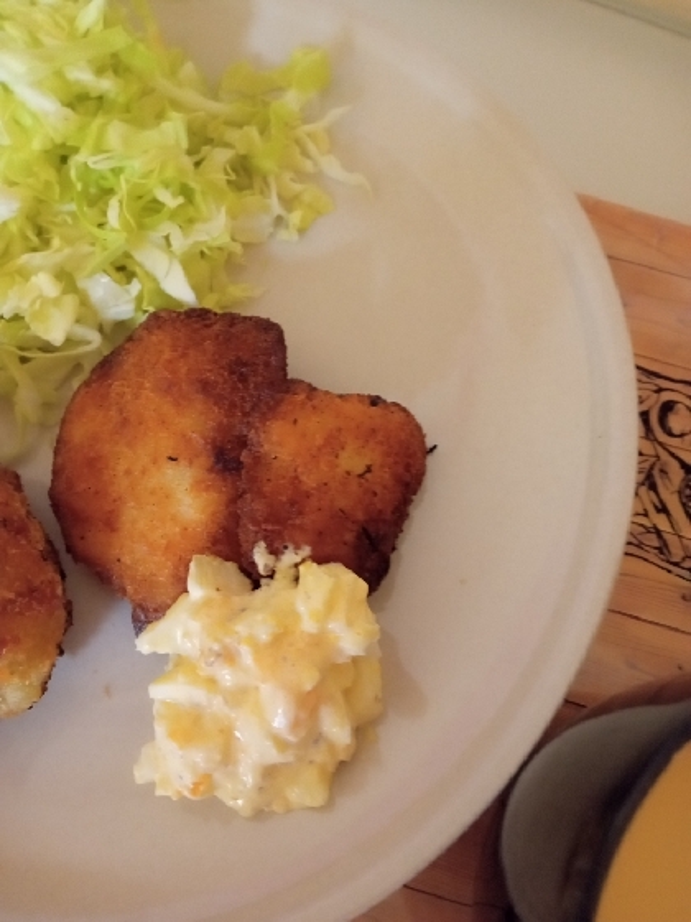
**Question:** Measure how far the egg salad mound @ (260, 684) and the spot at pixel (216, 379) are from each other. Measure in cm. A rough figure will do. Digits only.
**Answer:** 9

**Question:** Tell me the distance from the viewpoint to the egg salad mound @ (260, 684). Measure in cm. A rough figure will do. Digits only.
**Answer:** 33

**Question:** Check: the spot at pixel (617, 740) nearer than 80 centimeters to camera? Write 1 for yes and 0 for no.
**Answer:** 1

